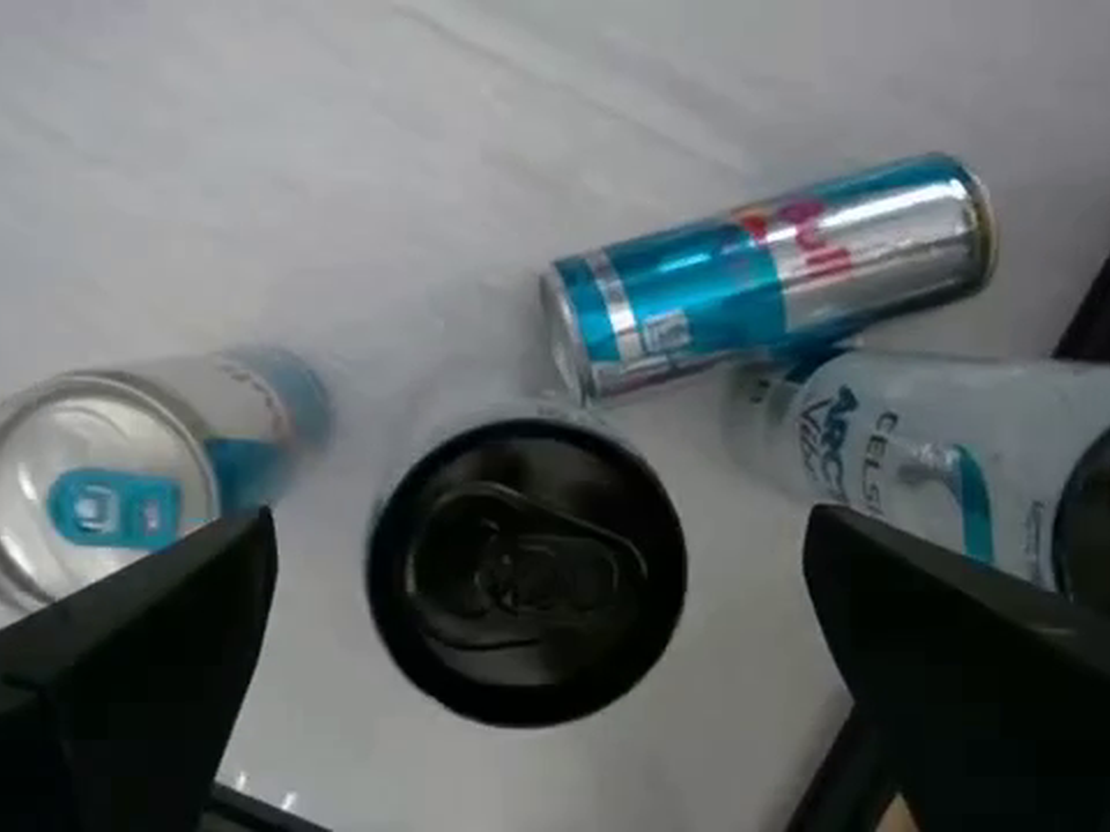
I need the width of the upright dark-topped can at pixel x=533, y=562. A rough figure will do.
=> Approx. 5 cm
Give the depth of the silver-topped upright can at pixel x=89, y=500 relative to the camera. A rough figure will do.
=> Approx. 15 cm
Between the silver-topped upright can at pixel x=89, y=500 and the upright dark-topped can at pixel x=533, y=562, how far is it? A rough figure will do.
=> Approx. 9 cm
